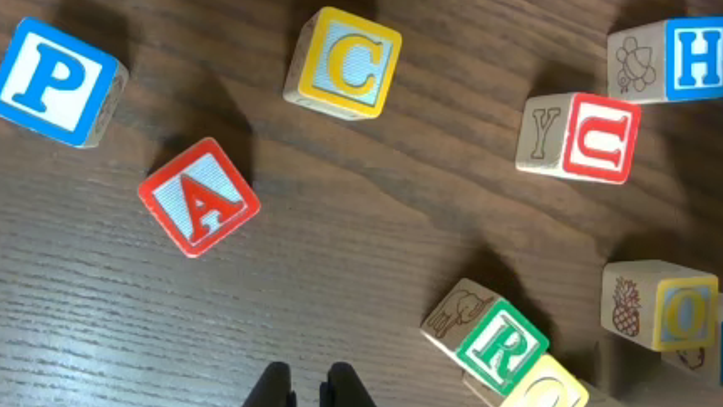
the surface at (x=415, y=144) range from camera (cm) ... 22
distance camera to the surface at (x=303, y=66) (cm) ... 17
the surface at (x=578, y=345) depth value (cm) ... 26
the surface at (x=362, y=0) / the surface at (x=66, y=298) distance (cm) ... 16
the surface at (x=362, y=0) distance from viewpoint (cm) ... 21
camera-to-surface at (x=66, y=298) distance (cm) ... 19
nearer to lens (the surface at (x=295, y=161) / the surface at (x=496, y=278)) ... surface at (x=295, y=161)
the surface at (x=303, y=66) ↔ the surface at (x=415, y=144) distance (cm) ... 6
